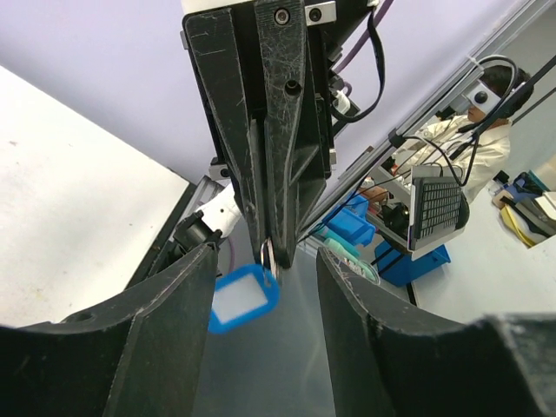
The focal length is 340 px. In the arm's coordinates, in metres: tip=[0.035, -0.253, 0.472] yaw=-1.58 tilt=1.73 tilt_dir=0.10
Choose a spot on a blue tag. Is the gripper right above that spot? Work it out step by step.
Blue tag: pixel (248, 293)
Going straight down, the gripper lands at: (264, 251)
Offset right in the image ≈ -0.002 m
Offset up in the image ≈ -0.018 m
Image right, in the arm's axes = (cos(yaw), sin(yaw)) = (cos(-1.58), sin(-1.58)) = (-0.009, -1.000)
Image up, in the arm's axes = (-sin(yaw), cos(yaw)) = (1.000, -0.009)
Move = offset right × image right + offset up × image up = -0.002 × (-0.009, -1.000) + (-0.018) × (1.000, -0.009) = (-0.018, 0.002) m
Target = tip + move = (0.035, -0.253) + (-0.018, 0.002) = (0.017, -0.251) m
Length of the move = √((-0.018)² + 0.002²) = 0.018 m
Lined up (within 0.02 m)? 0.018 < 0.02, so yes
